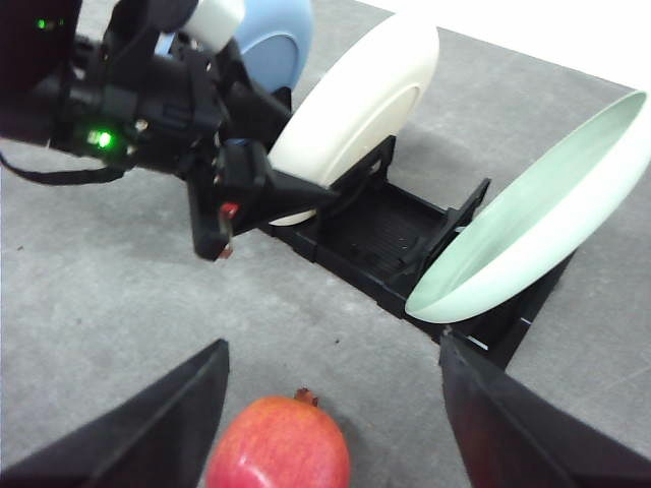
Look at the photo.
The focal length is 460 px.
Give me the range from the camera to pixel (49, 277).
Roughly 39.2 centimeters from the viewpoint.
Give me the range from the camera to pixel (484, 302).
Roughly 24.8 centimeters from the viewpoint.
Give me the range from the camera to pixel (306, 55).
Roughly 43.8 centimeters from the viewpoint.
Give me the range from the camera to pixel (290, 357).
Roughly 34.6 centimeters from the viewpoint.
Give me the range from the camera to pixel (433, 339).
Roughly 35.6 centimeters from the viewpoint.
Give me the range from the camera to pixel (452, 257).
Roughly 38.0 centimeters from the viewpoint.
